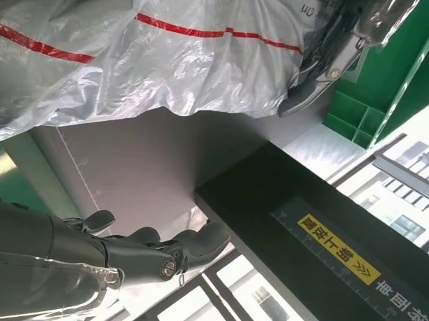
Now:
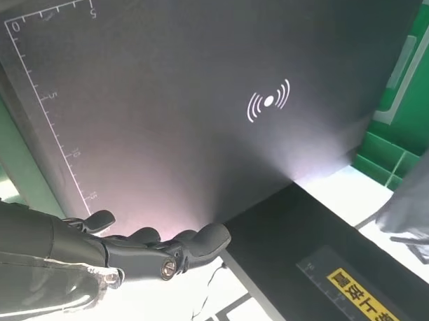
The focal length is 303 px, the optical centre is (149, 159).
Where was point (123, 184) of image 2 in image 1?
[112, 151]
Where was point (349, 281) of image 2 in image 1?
[316, 224]
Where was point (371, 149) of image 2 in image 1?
[339, 107]
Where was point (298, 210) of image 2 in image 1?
[273, 167]
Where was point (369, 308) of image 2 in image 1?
[332, 245]
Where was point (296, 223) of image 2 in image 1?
[271, 178]
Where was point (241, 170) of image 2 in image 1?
[219, 132]
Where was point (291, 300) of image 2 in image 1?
[267, 244]
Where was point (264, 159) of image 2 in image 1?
[240, 121]
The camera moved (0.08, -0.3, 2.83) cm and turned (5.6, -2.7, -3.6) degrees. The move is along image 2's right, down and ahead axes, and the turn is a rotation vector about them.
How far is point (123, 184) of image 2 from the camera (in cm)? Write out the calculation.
Same point in image 1: (112, 151)
Lens distortion: small
Corrected for the turn = (112, 151) rotated by (-5.6, 2.7, 3.6) degrees = (126, 179)
Parallax in y = 179 - 184 = -5 px, too small to triangulate
Depth by eye ≈ 27.6 cm
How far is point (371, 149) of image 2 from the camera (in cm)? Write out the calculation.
Same point in image 1: (339, 107)
Lens distortion: small
Corrected for the turn = (339, 107) rotated by (-5.6, 2.7, 3.6) degrees = (359, 149)
Parallax in x = 359 - 371 = -12 px
Pixels from centre = 359 - 149 = 210 px
Depth = (focal length · move right - pixels from centre · move ahead) / parallax = (303 · 0.08 - 210 · 2.83) / (-12) = (24.24 - 594.3) / (-12) = -570.06 / (-12) = 47.5 cm
